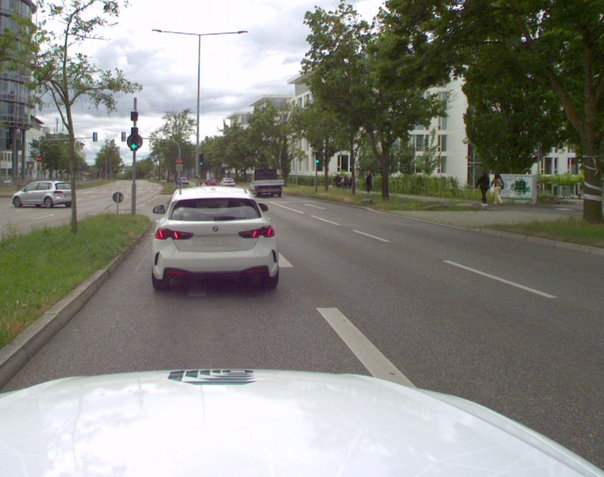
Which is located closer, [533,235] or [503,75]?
[533,235]

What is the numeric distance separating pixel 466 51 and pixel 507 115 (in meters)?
15.1

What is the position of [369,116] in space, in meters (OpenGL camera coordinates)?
(3.48, 6.56, -28.68)

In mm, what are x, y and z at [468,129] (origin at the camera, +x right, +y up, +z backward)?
(9026, 6128, -30819)

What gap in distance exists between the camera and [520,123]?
1175 inches

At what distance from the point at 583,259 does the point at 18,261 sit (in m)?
9.98

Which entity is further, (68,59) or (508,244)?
(508,244)

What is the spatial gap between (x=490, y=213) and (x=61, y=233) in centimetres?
1689

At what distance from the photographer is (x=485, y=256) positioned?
10.9 m

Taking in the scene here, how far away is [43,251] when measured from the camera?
9126 mm

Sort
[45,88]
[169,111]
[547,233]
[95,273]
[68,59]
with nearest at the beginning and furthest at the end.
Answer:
[95,273] → [68,59] → [45,88] → [547,233] → [169,111]

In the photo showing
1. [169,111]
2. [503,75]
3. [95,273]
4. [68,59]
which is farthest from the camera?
[169,111]

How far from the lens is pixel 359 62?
26023mm

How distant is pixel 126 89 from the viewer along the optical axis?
38.7 ft

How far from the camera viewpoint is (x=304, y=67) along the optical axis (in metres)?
29.8

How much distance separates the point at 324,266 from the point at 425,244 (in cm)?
392

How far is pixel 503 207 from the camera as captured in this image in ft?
84.4

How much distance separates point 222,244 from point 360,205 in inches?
803

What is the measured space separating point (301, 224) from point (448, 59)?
678 centimetres

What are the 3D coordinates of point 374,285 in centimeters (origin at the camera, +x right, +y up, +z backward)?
(96, -63, -790)

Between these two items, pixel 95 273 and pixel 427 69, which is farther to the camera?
pixel 427 69

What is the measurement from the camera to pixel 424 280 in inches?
331

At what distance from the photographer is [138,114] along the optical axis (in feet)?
57.9
